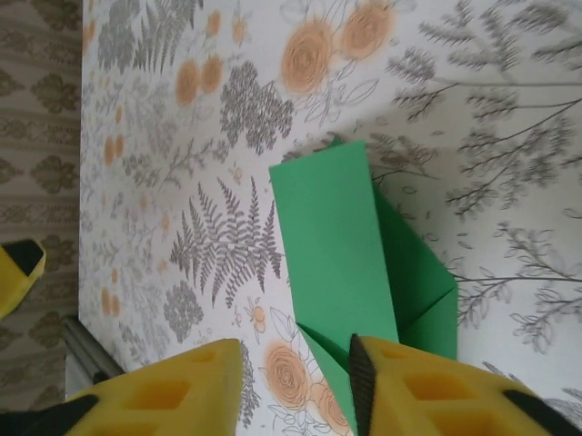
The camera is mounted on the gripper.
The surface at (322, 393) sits 20.1cm from the camera.
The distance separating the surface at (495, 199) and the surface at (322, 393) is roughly 14.0cm.
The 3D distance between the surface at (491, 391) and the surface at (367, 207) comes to 7.9cm.
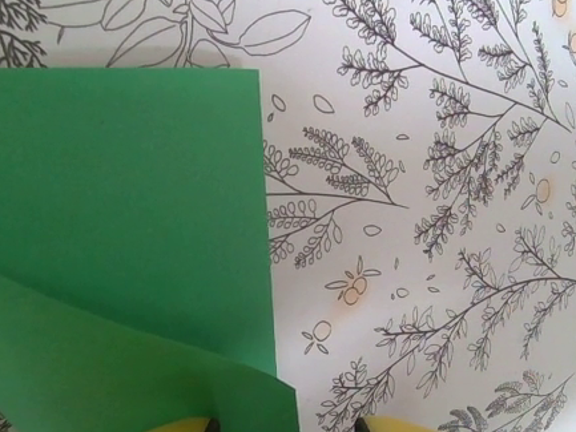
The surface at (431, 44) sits 15.0cm from the camera.
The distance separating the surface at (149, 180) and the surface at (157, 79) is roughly 1.9cm.
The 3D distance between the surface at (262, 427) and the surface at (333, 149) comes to 6.9cm.
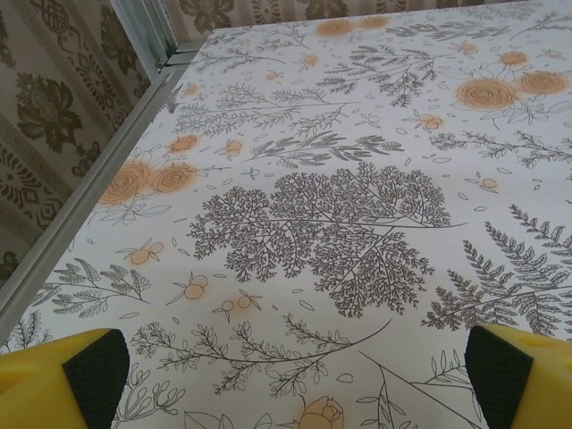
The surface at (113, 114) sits 38.6cm from the camera.
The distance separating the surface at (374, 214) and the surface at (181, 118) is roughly 19.7cm.
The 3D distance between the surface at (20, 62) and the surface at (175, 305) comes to 25.8cm.
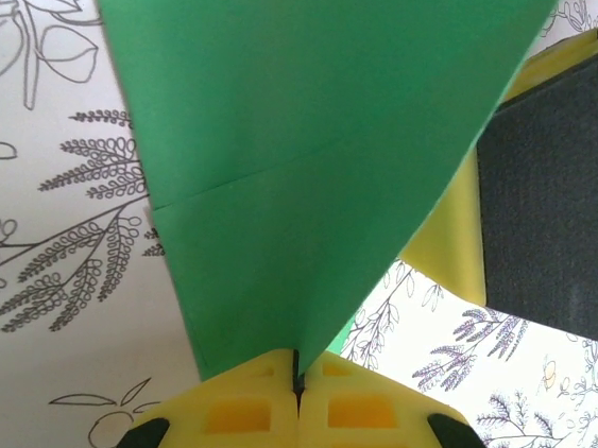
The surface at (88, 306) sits 7.8cm from the camera.
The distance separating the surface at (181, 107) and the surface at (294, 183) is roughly 2.9cm.
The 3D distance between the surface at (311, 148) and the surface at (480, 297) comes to 4.6cm.
